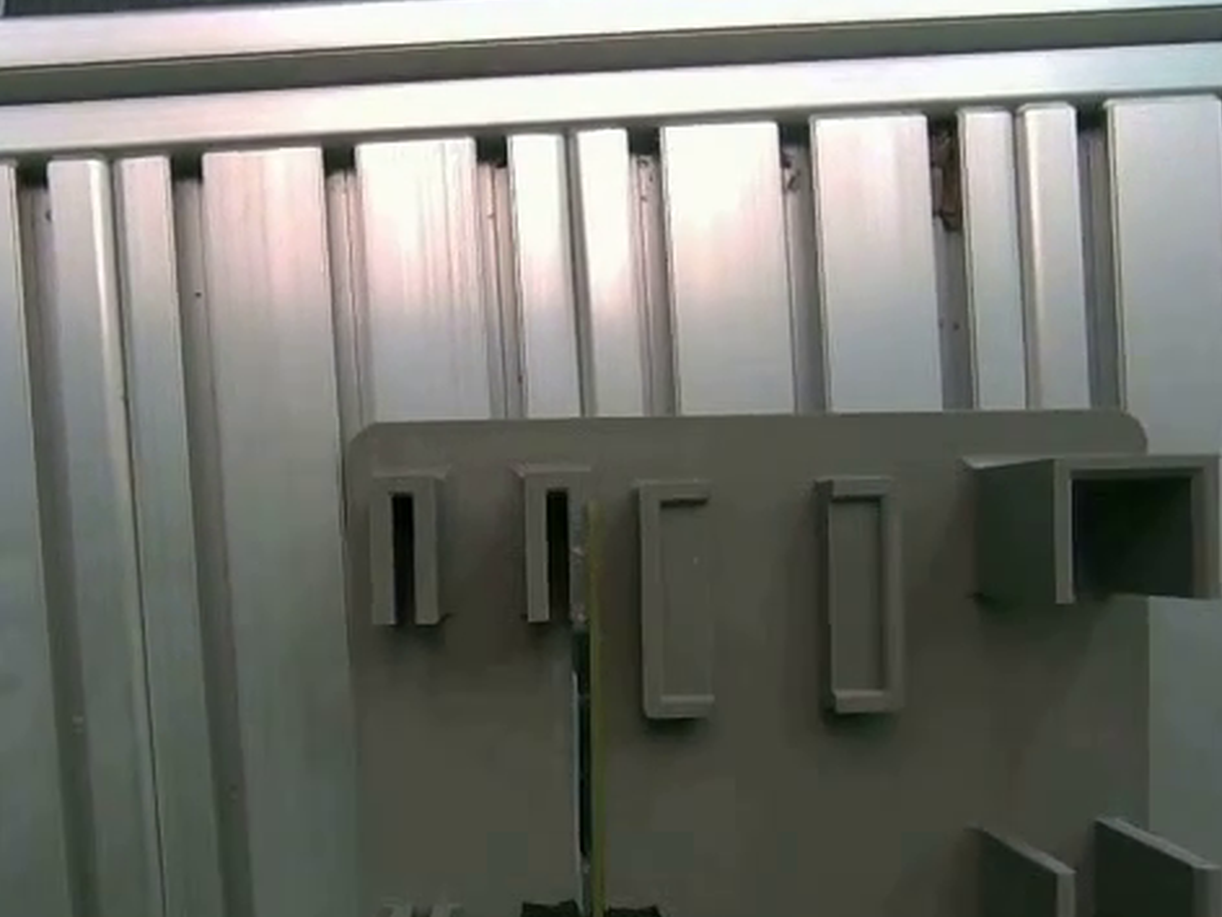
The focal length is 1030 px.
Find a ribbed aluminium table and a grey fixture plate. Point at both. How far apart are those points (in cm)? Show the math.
Ribbed aluminium table: at (11, 594), depth ≈ 26.6 cm
Grey fixture plate: at (739, 799), depth ≈ 26.3 cm
Difference in the image plane ≈ 19.6 cm
Depth difference = 26.6 − 26.3 = 0.3 cm
Straight-line distance = √(difference in the image plane² + depth difference²) = √(19.6² + 0.3²) = 19.6 cm
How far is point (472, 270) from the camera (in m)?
0.266
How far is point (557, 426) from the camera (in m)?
0.260
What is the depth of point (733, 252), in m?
0.268
